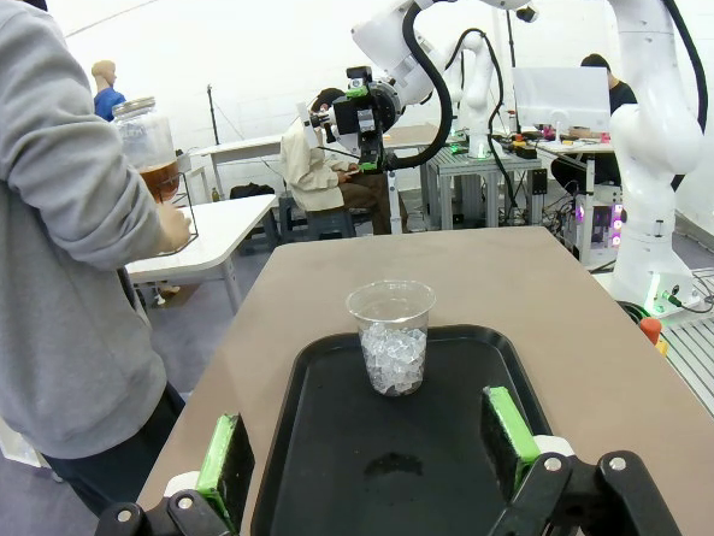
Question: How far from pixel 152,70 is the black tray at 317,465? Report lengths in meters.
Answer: 3.92

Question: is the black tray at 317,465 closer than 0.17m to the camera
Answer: No

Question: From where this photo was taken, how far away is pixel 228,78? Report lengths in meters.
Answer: 3.34

